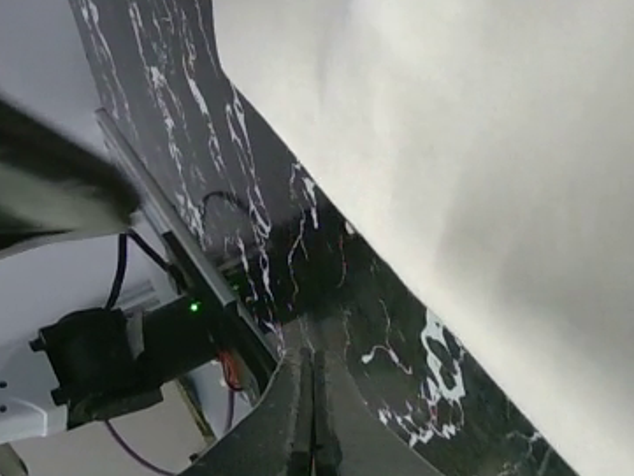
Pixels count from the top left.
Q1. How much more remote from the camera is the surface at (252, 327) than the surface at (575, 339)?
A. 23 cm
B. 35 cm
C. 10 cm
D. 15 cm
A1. B.

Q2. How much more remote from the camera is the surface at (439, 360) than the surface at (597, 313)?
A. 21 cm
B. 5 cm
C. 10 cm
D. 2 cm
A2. C.

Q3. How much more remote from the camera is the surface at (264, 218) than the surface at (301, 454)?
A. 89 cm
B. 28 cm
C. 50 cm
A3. B.

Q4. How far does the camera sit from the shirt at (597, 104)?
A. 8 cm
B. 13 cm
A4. B.

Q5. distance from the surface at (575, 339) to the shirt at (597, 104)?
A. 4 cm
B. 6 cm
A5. B.

